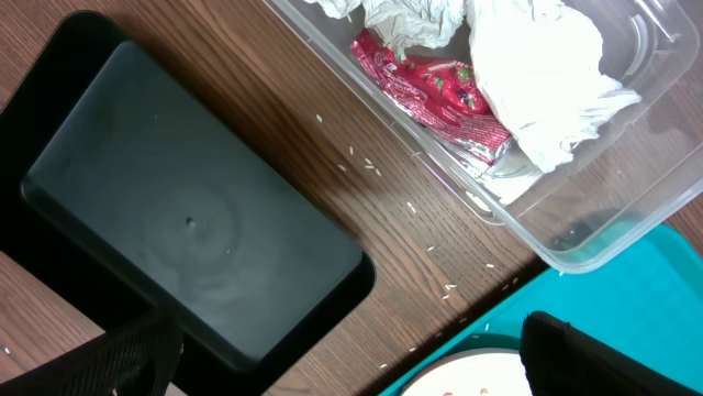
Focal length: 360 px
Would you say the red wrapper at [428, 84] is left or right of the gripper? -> right
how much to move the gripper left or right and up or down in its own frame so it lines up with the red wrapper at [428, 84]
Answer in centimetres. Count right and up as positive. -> (5, 4)
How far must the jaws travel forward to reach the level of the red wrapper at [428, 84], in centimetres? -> 17
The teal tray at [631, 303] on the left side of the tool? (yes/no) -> No
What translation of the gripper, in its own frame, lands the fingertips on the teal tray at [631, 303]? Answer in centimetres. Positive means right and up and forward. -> (23, -13, 15)
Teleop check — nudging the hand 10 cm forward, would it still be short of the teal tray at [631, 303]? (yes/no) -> Yes
